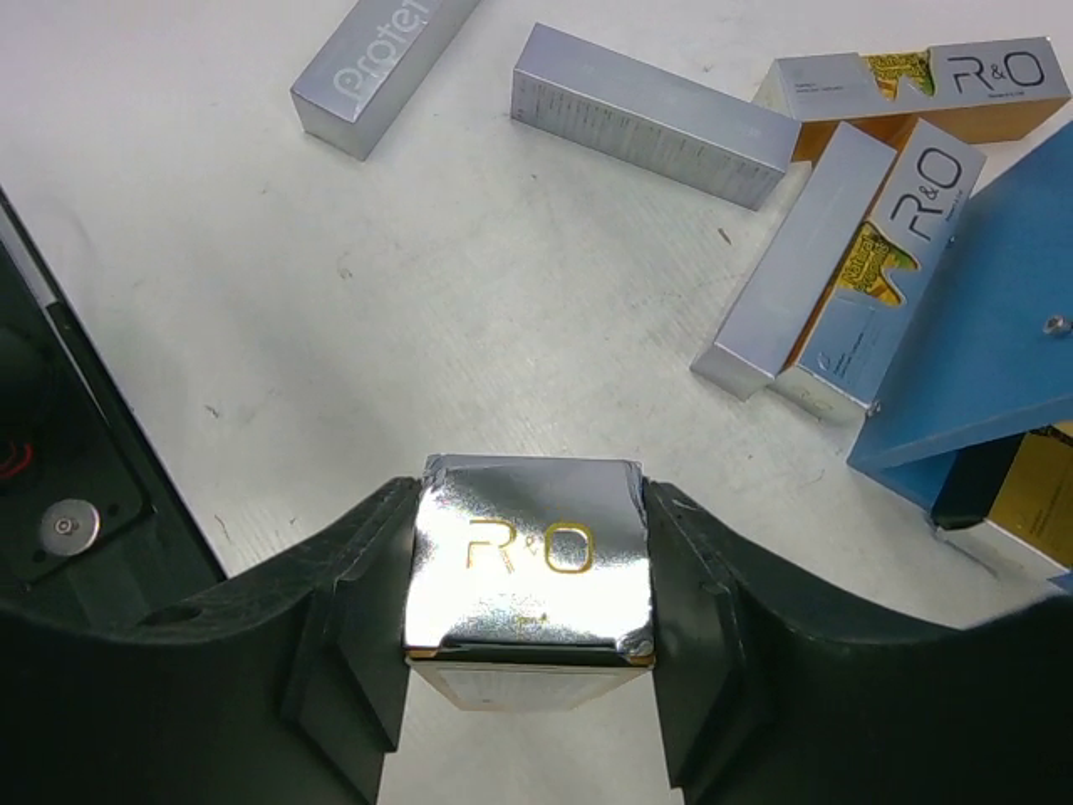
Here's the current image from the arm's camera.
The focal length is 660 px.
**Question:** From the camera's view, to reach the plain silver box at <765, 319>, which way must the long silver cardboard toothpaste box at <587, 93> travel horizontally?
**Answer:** Right

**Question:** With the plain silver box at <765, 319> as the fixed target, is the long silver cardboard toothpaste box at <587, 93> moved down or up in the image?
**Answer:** Down

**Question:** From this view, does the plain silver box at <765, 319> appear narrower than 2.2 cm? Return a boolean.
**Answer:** False

